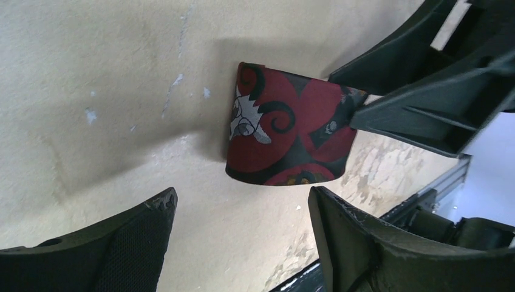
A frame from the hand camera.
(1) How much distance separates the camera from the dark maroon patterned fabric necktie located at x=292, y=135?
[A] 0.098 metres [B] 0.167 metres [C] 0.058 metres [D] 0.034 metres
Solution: [B] 0.167 metres
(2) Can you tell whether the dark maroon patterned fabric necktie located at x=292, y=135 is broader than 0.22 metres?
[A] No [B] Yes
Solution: [A] No
